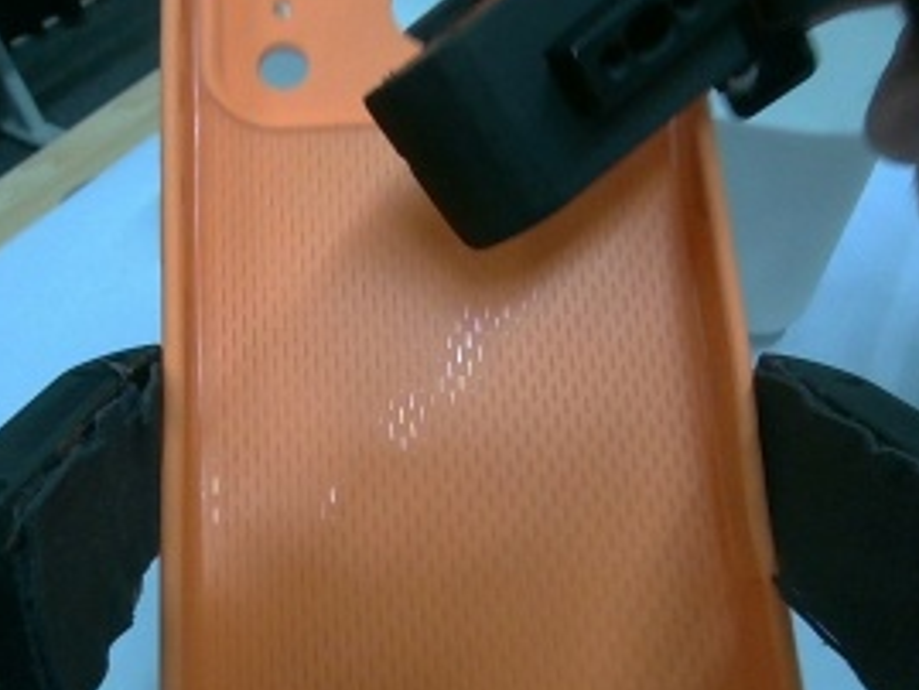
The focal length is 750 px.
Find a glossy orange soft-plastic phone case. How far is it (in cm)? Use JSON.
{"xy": [473, 602], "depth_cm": 8.7}
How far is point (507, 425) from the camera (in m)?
0.092
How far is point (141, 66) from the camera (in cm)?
193.1
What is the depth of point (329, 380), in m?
0.094
